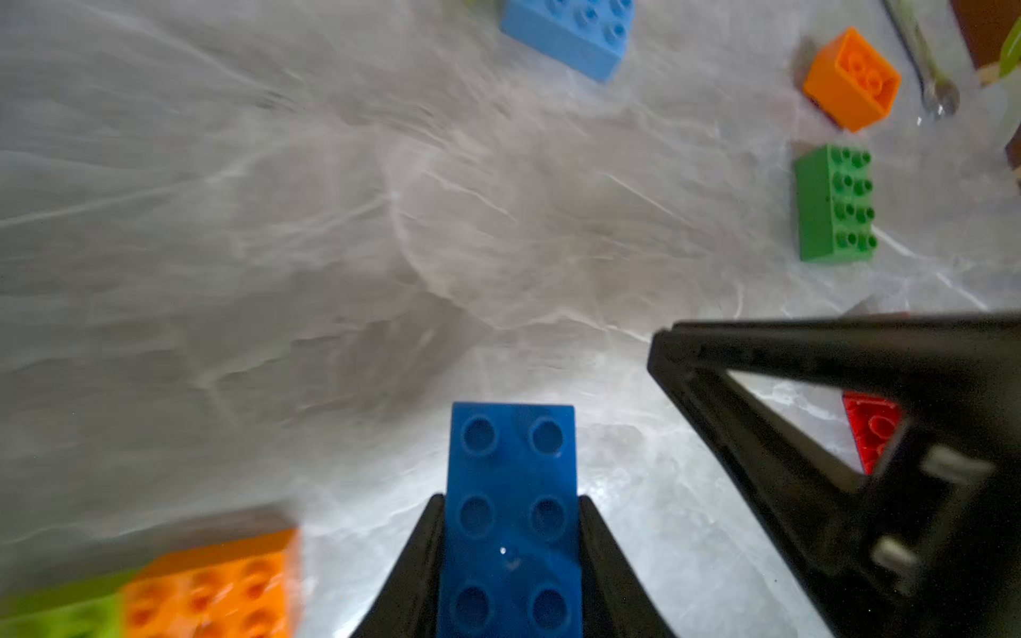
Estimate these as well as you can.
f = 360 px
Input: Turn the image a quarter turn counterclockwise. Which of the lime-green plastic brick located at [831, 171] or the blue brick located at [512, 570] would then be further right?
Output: the blue brick
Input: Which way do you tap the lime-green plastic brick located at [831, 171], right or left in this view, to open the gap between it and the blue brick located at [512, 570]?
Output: right
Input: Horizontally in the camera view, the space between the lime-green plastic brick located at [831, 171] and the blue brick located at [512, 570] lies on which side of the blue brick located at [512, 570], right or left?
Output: right
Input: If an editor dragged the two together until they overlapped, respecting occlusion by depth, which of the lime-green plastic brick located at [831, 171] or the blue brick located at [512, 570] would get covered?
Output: the lime-green plastic brick
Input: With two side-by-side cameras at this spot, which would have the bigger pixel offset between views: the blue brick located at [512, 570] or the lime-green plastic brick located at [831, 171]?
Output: the blue brick
